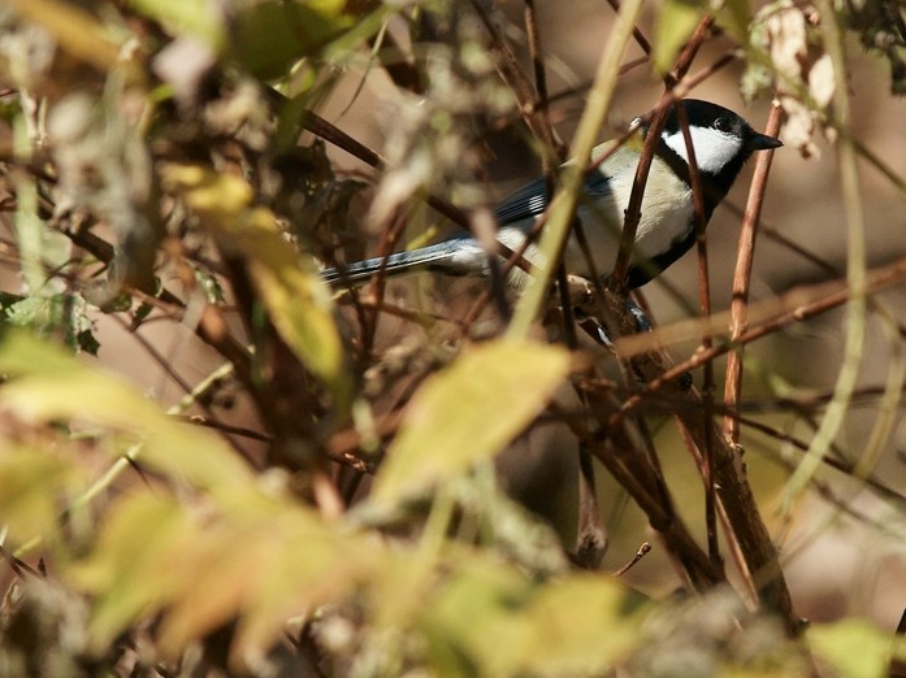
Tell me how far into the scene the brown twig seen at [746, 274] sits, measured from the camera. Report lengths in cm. 69.5
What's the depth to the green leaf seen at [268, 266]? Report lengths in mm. 511
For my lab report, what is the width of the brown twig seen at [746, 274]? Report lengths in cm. 0.5
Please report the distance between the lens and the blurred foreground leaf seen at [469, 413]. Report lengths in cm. 46.9
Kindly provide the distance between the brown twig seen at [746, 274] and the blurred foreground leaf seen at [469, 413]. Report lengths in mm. 242
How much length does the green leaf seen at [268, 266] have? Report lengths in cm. 6.9
